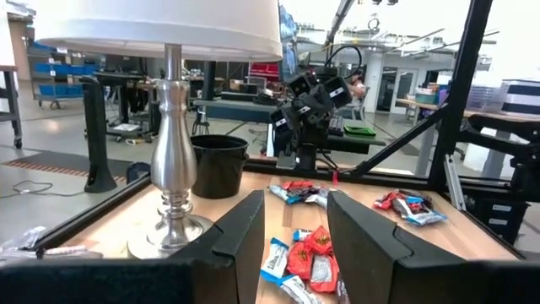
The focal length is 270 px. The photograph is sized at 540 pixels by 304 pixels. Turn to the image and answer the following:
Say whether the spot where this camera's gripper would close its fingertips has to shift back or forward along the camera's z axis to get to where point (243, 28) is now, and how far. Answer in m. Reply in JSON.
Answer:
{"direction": "forward", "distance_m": 0.130}

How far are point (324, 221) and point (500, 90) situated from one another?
7.763 feet

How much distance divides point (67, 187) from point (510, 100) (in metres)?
3.886

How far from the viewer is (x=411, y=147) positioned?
5.299 metres

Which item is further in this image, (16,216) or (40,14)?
(16,216)

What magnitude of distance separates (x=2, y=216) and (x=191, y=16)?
8.904 feet

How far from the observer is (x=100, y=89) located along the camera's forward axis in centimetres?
255.3

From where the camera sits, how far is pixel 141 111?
4832 mm

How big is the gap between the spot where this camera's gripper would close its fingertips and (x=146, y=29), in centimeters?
18.1

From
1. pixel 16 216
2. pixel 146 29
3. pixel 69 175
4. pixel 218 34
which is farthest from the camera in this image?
pixel 69 175

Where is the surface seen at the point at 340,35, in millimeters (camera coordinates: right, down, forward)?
(1336, -2334, 5349)

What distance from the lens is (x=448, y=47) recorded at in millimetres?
4955

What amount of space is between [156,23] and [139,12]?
0.014 m

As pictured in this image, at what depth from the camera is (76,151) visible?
137.56 inches

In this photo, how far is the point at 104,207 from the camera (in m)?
0.485

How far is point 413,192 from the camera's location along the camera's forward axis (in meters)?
0.671

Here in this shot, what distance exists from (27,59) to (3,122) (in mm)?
1831

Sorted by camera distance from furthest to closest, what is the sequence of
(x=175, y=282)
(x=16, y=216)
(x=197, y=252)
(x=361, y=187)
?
(x=16, y=216), (x=361, y=187), (x=197, y=252), (x=175, y=282)

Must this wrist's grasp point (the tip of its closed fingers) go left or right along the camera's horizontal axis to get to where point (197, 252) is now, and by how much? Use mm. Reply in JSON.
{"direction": "left", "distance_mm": 27}

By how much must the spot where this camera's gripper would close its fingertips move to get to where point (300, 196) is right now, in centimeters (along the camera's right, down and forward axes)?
(5.3, 7.4, 50.3)

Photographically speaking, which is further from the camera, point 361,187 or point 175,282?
point 361,187

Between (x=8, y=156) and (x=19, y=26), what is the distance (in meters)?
2.938

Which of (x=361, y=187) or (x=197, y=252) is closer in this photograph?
(x=197, y=252)

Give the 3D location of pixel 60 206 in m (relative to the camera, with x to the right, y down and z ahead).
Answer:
(-1.741, 0.424, 2.219)

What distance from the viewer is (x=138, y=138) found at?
13.995 ft

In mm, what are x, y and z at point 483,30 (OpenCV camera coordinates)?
(499, -292, 638)

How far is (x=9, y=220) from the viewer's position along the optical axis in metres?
1.976
